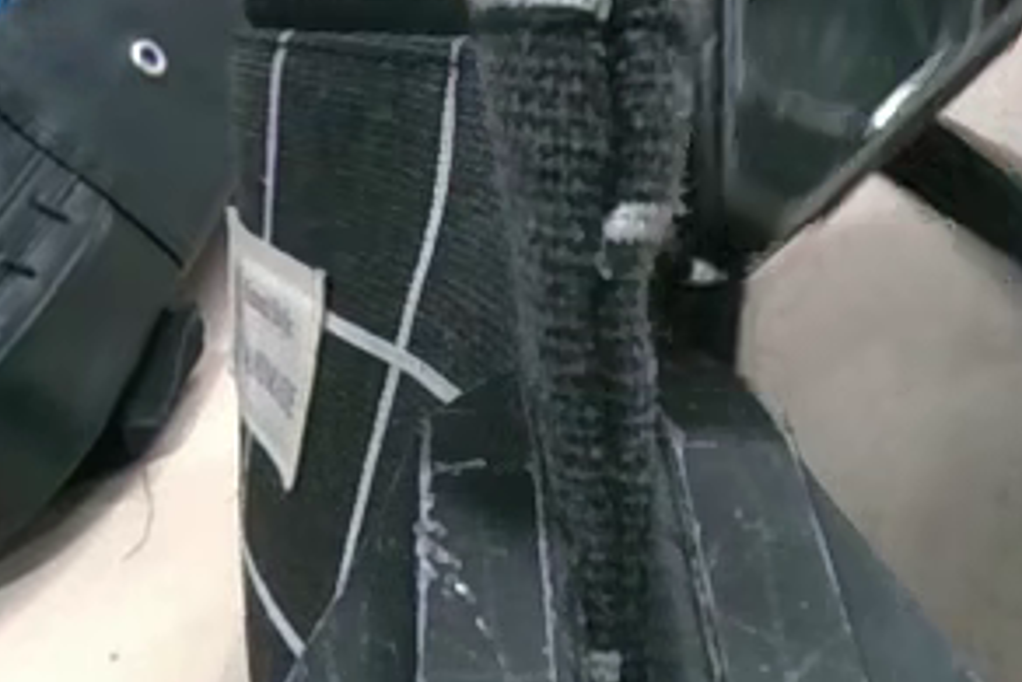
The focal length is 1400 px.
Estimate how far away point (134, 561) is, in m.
0.379
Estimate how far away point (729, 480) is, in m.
0.075
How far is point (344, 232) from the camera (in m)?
0.134
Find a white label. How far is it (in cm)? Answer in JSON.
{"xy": [267, 341], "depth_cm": 15.6}
